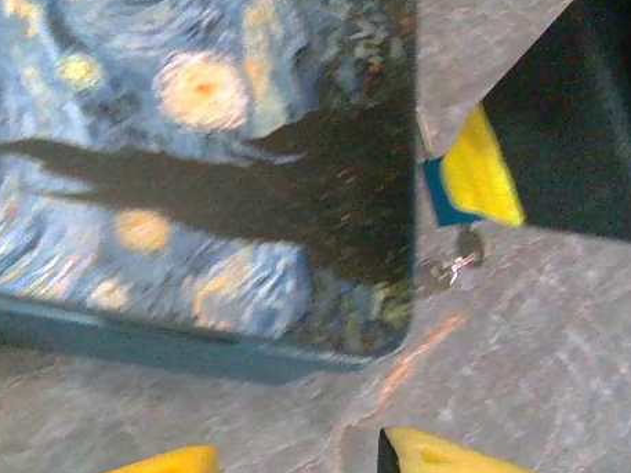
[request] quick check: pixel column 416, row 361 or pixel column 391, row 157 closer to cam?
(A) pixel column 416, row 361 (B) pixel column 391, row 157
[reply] B
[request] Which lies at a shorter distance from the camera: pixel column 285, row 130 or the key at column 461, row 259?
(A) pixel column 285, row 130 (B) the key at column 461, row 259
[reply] A
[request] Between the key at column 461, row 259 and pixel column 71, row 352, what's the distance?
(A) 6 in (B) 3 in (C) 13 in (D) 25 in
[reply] A
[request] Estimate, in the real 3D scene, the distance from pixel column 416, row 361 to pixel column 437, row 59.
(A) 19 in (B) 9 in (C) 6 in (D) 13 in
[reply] C
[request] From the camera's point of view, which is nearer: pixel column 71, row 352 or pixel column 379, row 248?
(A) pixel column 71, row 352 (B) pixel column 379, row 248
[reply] B
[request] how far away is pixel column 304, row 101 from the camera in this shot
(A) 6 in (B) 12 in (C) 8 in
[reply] A
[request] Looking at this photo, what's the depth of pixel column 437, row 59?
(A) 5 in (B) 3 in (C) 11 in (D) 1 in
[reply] C
